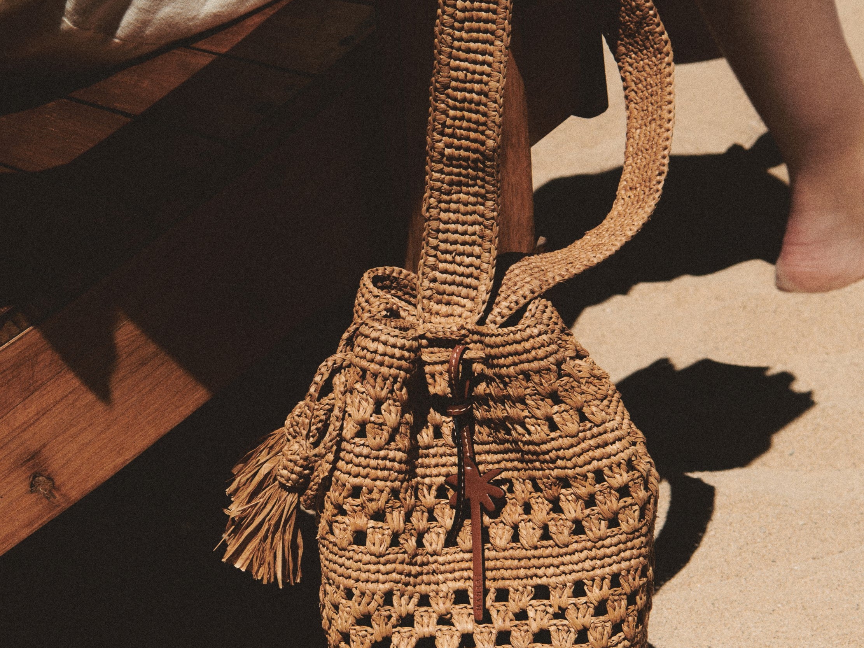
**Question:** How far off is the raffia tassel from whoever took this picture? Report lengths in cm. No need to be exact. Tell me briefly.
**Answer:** About 96 cm from the camera.

